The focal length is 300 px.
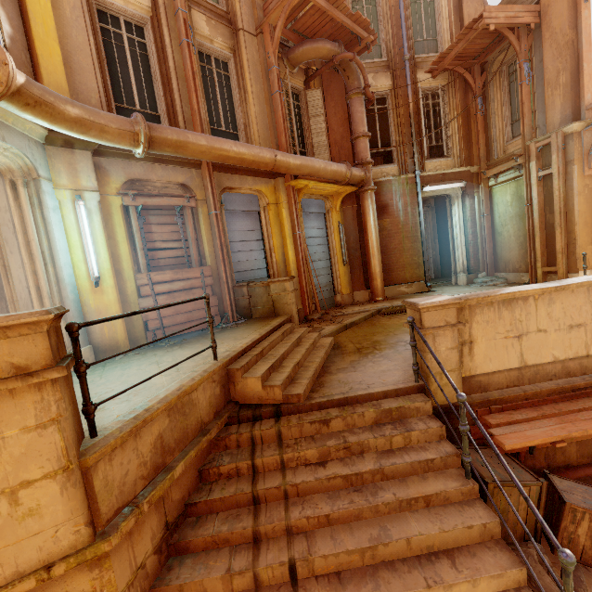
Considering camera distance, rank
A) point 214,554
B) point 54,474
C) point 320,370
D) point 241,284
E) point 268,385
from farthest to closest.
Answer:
1. point 241,284
2. point 320,370
3. point 268,385
4. point 214,554
5. point 54,474

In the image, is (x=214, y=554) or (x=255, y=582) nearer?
(x=255, y=582)

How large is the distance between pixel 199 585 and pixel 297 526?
1.02 meters

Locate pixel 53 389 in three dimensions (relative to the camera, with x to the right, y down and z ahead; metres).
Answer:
(-1.77, 0.68, 2.17)

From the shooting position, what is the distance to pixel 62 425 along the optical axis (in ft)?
7.24

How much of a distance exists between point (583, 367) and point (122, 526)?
6127 millimetres

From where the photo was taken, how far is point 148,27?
22.5ft

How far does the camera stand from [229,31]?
26.8 ft

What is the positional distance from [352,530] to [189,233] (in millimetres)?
6384

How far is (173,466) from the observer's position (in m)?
3.12

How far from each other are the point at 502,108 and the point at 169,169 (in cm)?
1180

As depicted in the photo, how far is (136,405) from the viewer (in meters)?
3.21

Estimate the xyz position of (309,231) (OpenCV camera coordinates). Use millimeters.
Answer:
(467, -2226, 10258)

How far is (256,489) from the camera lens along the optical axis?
3388 mm

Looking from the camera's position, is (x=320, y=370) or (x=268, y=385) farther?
(x=320, y=370)

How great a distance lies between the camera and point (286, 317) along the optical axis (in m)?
7.28

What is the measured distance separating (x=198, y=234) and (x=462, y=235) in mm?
10190

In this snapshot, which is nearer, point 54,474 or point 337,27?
point 54,474

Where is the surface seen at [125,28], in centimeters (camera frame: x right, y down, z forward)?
(-381, -599, 665)

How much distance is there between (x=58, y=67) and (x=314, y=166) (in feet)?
18.8

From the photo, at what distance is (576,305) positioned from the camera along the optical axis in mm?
4351

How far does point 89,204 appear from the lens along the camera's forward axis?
549 cm

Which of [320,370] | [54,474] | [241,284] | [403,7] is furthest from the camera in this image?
[403,7]
